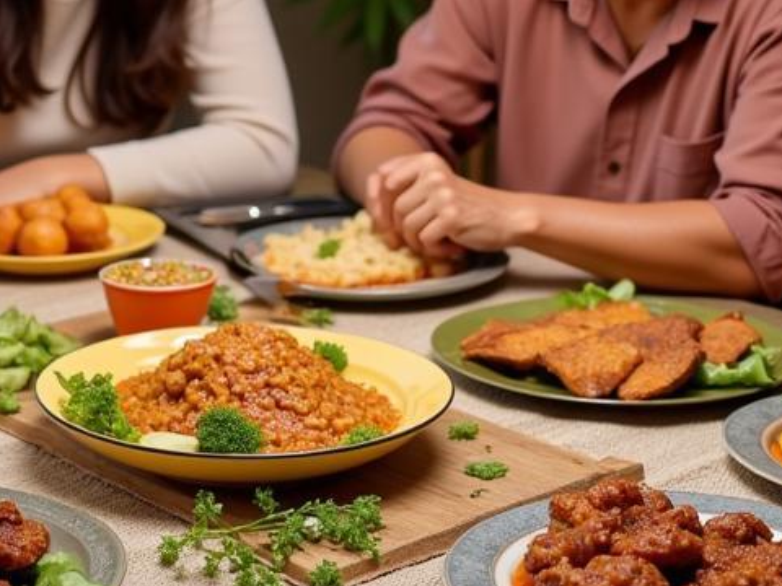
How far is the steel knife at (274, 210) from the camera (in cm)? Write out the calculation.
Edges: (197, 221), (351, 203)
Physical size parallel to the image plane ≈ 20.5 cm
Size in the image = sqrt((351 - 197)^2 + (221 - 203)^2) = 155 px
Focal length ≈ 1880 px
Distance = focal length * physical size / size in the image = 1880 * 20.5 / 155 = 248.6 cm
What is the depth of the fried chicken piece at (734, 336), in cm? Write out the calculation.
Edges: (699, 339), (761, 340)
Physical size parallel to the image plane ≈ 6.2 cm
Size in the image = sqrt((761 - 699)^2 + (340 - 339)^2) = 62 px
Distance = focal length * physical size / size in the image = 1880 * 6.2 / 62 = 188.0 cm
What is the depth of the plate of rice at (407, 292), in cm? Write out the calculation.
Edges: (232, 247), (502, 277)
Physical size parallel to the image plane ≈ 32.3 cm
Size in the image = sqrt((502 - 232)^2 + (277 - 247)^2) = 272 px
Distance = focal length * physical size / size in the image = 1880 * 32.3 / 272 = 223.2 cm
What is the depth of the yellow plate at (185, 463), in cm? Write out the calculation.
Edges: (35, 400), (452, 400)
Physical size parallel to the image plane ≈ 37.2 cm
Size in the image = 452 - 35 = 417 px
Distance = focal length * physical size / size in the image = 1880 * 37.2 / 417 = 167.7 cm
